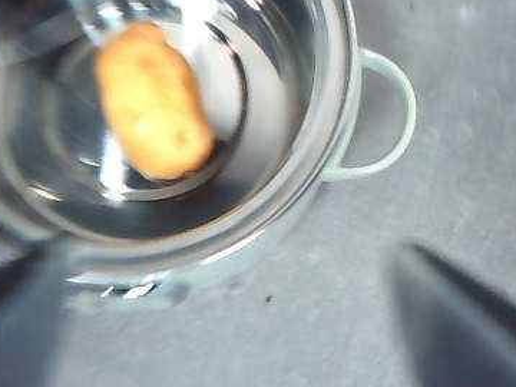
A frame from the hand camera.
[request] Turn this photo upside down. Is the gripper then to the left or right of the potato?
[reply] Left
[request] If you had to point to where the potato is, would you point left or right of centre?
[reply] Left
